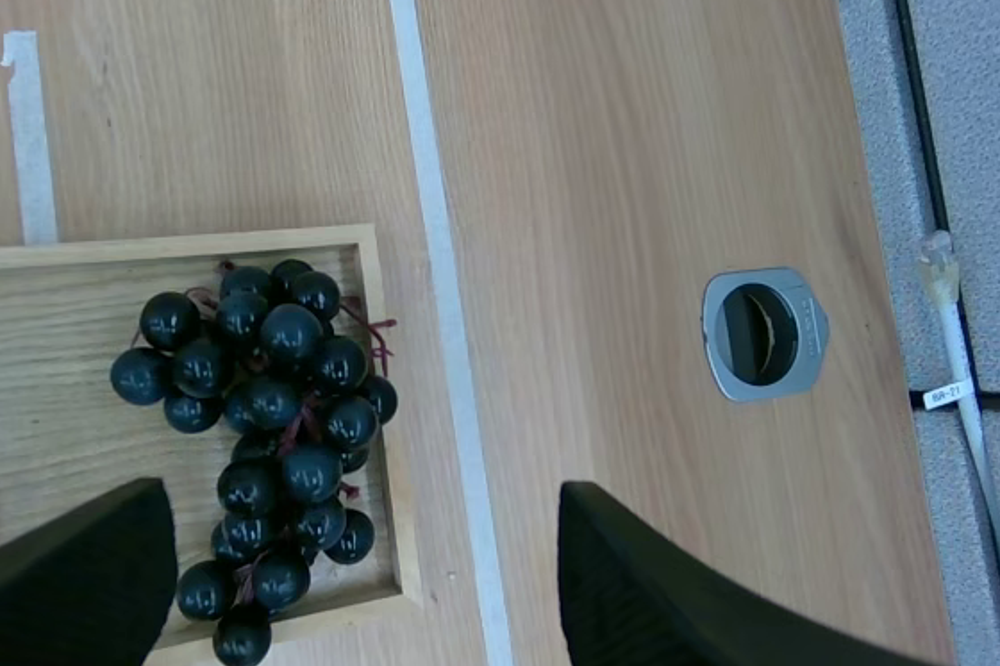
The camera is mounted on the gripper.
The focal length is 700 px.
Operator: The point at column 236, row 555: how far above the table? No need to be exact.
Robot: 3 cm
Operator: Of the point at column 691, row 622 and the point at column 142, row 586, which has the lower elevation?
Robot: the point at column 142, row 586
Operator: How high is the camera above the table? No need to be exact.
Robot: 30 cm
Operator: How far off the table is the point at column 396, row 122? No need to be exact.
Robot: 0 cm
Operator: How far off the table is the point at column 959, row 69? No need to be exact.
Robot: 6 cm
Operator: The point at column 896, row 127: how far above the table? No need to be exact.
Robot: 2 cm
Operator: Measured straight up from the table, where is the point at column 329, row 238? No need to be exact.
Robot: 2 cm
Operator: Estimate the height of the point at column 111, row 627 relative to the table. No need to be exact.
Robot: 20 cm
